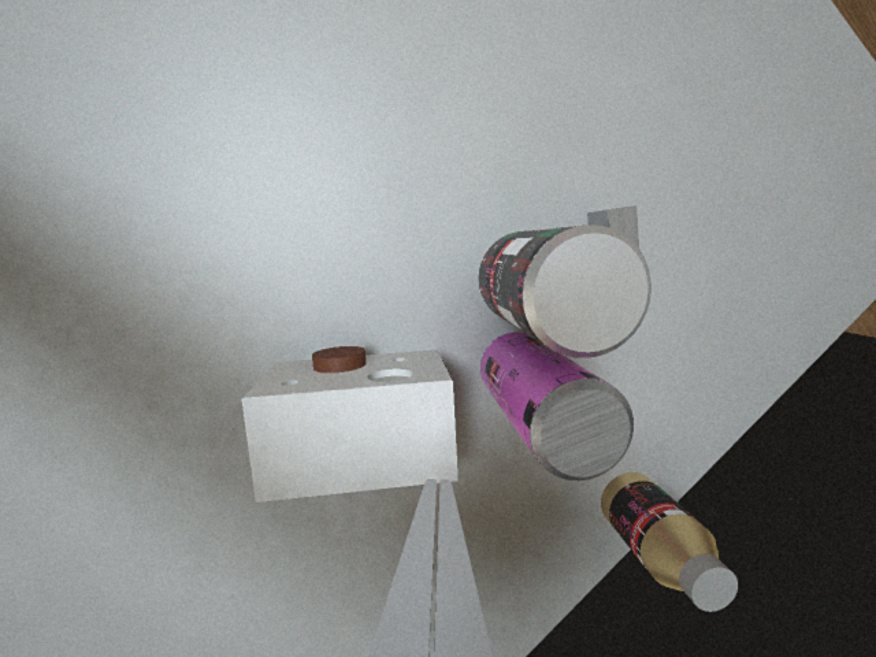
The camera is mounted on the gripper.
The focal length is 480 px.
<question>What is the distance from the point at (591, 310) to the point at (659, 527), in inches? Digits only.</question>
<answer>7.2</answer>
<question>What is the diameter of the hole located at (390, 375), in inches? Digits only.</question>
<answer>1.1</answer>
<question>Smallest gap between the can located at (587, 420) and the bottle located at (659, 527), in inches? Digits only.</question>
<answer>4.0</answer>
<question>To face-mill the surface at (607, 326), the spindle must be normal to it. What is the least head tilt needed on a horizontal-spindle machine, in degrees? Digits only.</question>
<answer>90</answer>
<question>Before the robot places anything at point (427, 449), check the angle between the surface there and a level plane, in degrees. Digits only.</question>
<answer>0</answer>
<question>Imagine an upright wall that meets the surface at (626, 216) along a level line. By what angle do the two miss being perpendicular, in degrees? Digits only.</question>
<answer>0</answer>
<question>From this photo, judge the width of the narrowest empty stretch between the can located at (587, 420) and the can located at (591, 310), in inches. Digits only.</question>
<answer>0.3</answer>
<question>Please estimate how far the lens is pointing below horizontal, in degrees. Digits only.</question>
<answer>78</answer>
